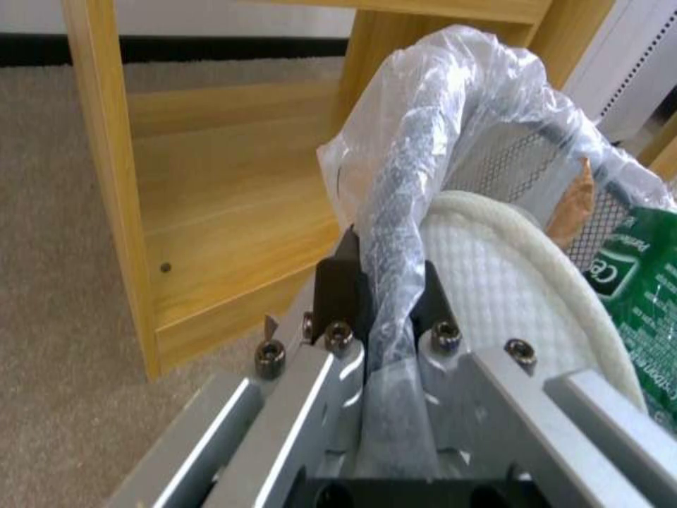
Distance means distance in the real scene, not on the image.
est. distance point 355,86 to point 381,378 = 0.811 meters.
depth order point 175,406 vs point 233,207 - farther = Point 233,207.
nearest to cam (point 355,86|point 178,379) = Point 178,379.
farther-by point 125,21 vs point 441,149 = 0.633 meters.
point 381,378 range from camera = 0.100 meters.
